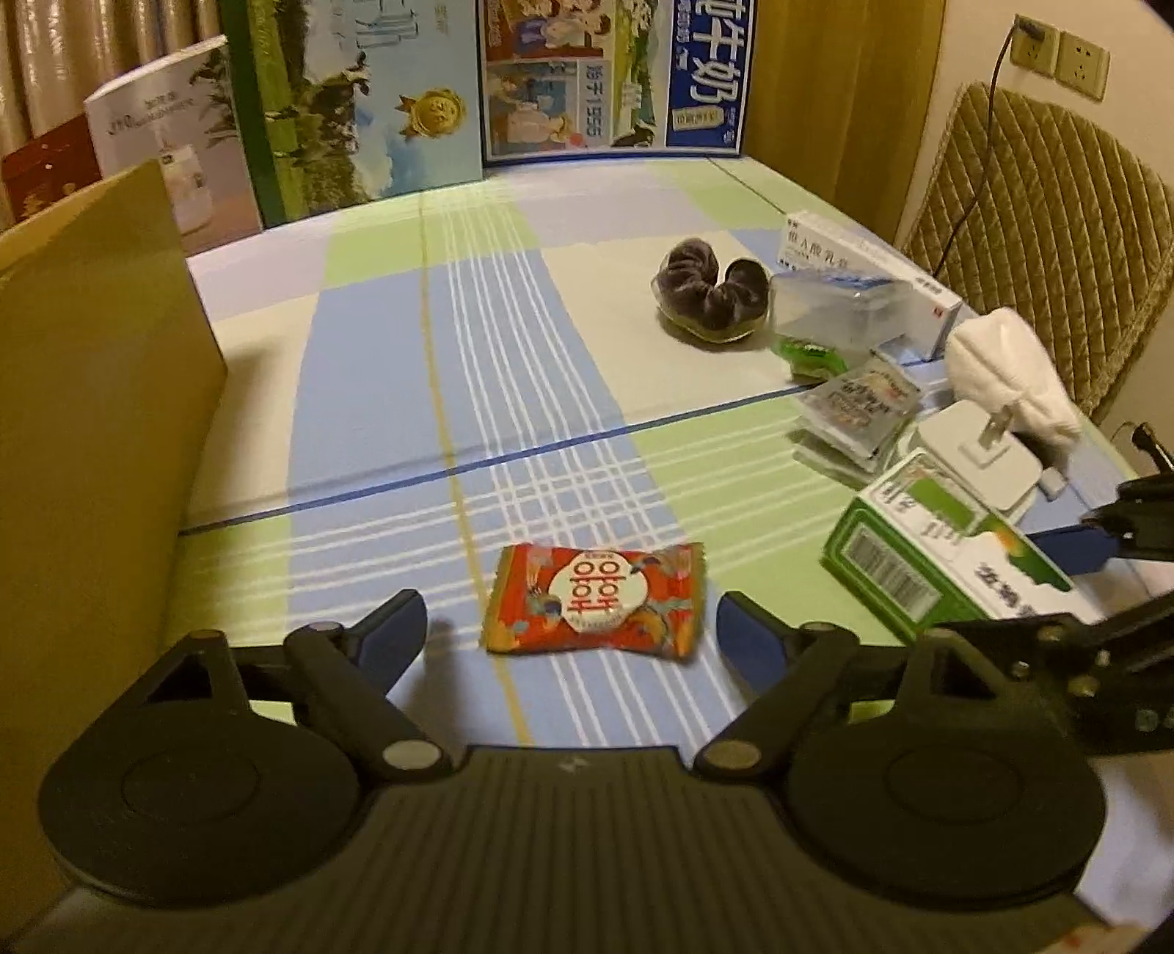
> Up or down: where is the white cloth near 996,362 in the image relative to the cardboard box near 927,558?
Up
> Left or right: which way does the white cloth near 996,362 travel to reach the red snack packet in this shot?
Left
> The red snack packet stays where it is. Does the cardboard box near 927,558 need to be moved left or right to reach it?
Left
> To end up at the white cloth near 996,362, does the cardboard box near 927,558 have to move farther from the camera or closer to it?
Farther
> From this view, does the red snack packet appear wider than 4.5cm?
No
